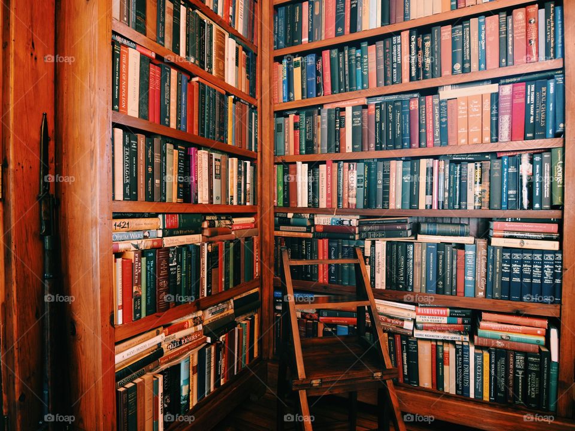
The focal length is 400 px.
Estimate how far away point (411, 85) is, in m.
1.750
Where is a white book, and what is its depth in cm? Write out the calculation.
Position in the image: (133, 82)
Edge pixels: (133, 48), (133, 116)
Span in pixels = 116 − 48 = 68 px
Actual span ≈ 22.6 cm
Depth = focal length × actual span / span in pixels = 400 × 22.6 / 68 = 132.9 cm
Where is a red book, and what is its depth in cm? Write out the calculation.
Position in the image: (532, 33)
Edge pixels: (531, 5), (532, 62)
Span in pixels = √((532 − 531)² + (62 − 5)²) = 57 px
Actual span ≈ 22.5 cm
Depth = focal length × actual span / span in pixels = 400 × 22.5 / 57 = 157.9 cm
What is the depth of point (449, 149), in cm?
169.6
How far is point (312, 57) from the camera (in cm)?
194.7
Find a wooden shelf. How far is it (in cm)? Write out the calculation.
Position in the image: (426, 152)
Edge pixels: (275, 159), (562, 142)
Span in pixels = √((562 − 275)² + (159 − 142)²) = 288 px
Actual span ≈ 122.4 cm
Depth = focal length × actual span / span in pixels = 400 × 122.4 / 288 = 170.0 cm
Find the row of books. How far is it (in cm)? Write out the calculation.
Position in the image: (417, 57)
Edge pixels: (275, 84), (560, 36)
Span in pixels = √((560 − 275)² + (84 − 36)²) = 289 px
Actual span ≈ 126.4 cm
Depth = focal length × actual span / span in pixels = 400 × 126.4 / 289 = 174.9 cm
